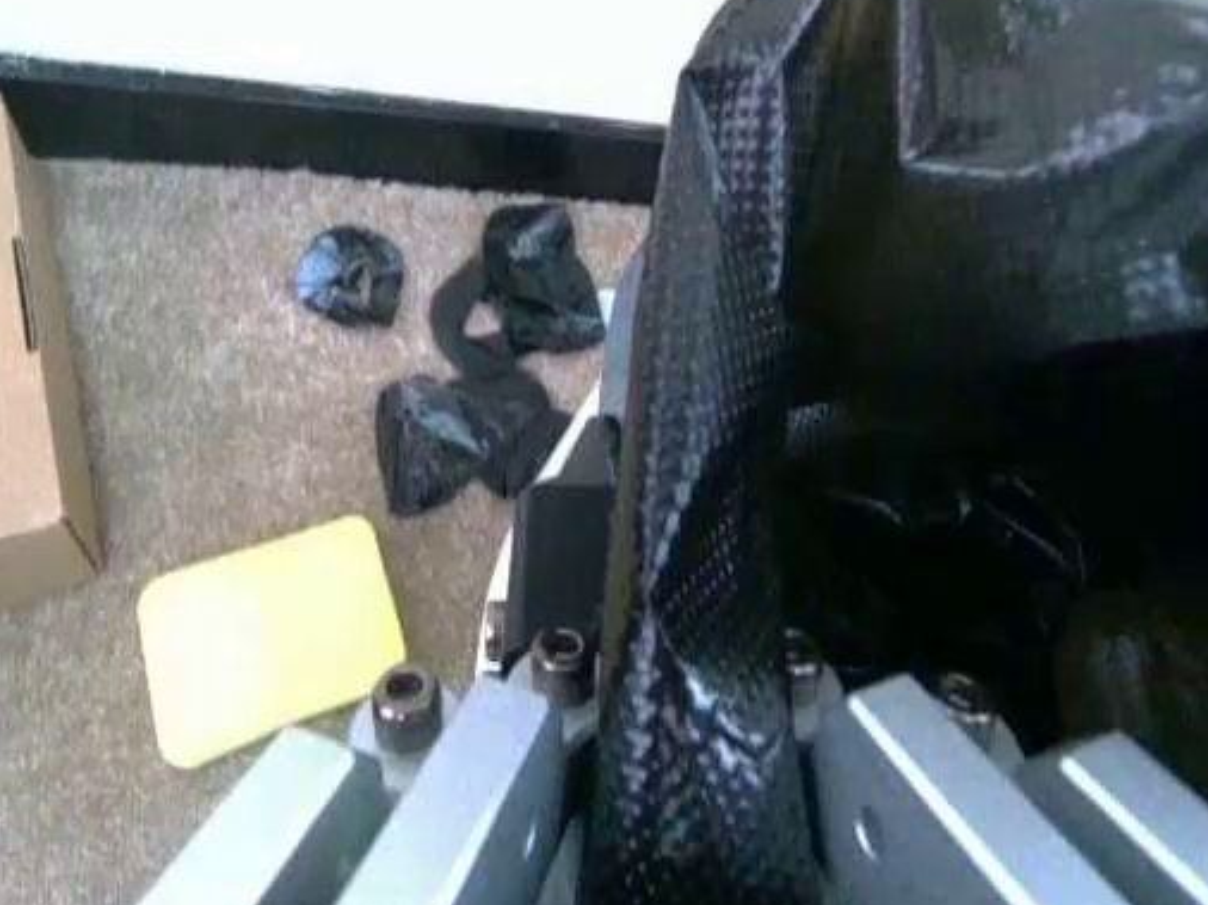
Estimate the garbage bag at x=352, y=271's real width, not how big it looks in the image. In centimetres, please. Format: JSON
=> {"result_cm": 5.9}
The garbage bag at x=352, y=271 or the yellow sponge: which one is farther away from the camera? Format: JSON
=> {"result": "garbage bag"}
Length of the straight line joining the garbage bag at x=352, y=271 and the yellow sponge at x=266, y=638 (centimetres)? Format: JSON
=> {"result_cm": 18.2}
